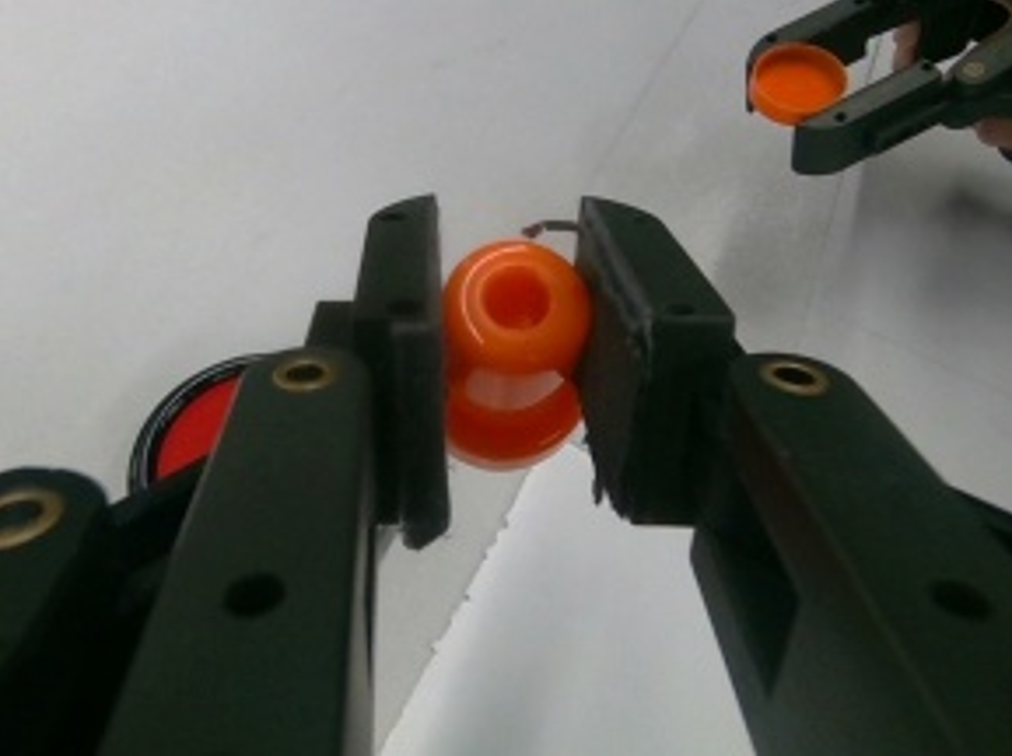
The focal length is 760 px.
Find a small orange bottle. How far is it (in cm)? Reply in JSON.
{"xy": [513, 288], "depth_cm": 10.2}
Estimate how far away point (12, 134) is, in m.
0.272
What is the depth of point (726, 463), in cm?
7.5
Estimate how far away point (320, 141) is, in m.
0.292
